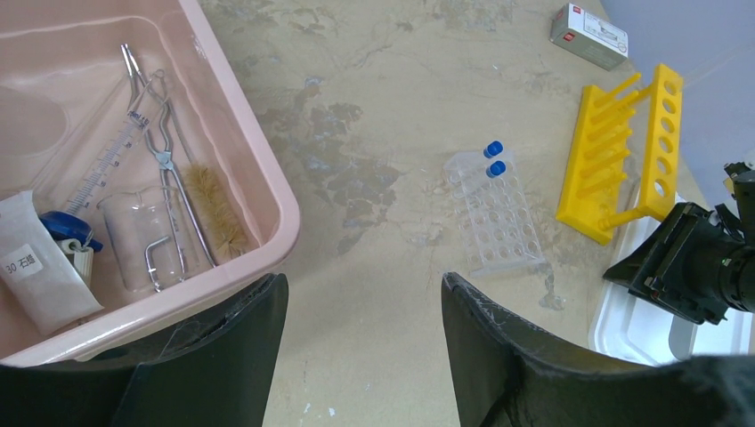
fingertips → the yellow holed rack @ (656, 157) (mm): 434
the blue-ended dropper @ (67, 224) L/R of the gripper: left
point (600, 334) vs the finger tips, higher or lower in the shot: lower
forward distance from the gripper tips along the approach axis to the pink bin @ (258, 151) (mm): 102
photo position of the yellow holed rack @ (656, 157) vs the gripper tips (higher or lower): higher
